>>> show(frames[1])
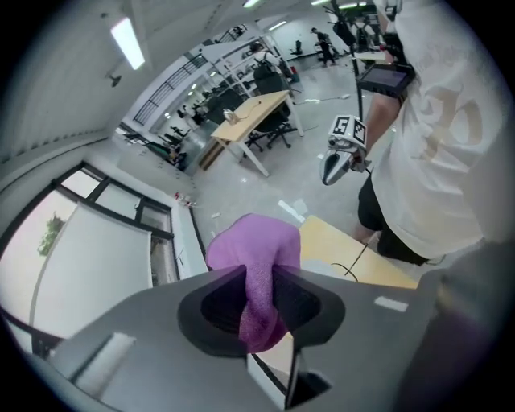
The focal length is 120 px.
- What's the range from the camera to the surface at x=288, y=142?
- 1.86 m
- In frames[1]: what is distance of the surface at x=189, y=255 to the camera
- 1.54 m
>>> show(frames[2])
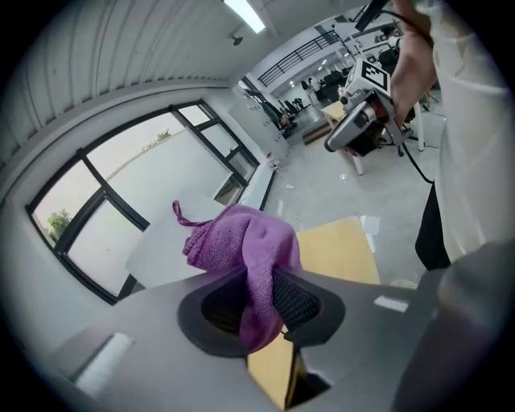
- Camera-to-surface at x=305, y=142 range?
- 2.97 m
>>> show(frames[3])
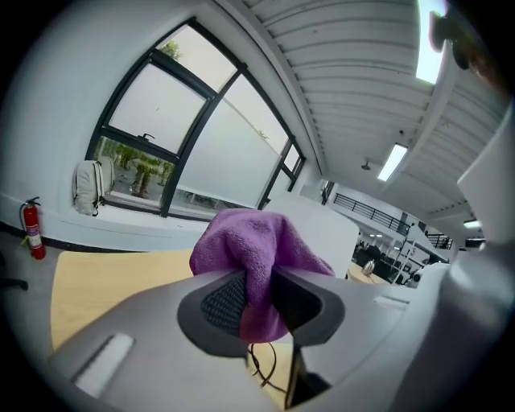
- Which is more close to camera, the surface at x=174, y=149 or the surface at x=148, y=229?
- the surface at x=148, y=229
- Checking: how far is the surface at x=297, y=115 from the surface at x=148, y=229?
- 2.63 m
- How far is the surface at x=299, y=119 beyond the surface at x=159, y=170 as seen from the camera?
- 0.78 m
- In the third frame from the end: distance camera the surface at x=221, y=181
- 2.46 m
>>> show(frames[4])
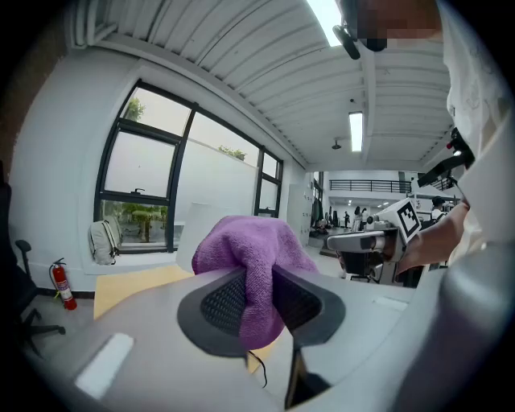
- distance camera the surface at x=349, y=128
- 1.87 m
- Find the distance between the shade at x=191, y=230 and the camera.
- 0.28 m
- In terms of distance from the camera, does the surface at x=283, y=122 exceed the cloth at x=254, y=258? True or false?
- true
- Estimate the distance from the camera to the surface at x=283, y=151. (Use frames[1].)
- 1.83 m
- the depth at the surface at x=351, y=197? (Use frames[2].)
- 1.13 m
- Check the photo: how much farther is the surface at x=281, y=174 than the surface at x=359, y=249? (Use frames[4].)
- 3.24 m
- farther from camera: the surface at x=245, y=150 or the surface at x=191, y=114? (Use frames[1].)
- the surface at x=191, y=114
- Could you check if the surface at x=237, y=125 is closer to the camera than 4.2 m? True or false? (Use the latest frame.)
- true
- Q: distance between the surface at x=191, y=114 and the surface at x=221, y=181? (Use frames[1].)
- 5.99 m
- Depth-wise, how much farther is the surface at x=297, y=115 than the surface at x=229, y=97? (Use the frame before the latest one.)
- 0.55 m
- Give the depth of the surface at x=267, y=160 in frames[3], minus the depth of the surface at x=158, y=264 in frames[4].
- 1.19 m
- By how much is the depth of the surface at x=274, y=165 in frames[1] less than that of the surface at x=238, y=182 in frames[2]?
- 0.66 m
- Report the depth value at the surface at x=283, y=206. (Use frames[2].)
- 1.89 m
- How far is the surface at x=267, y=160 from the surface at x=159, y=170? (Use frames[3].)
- 1.75 m
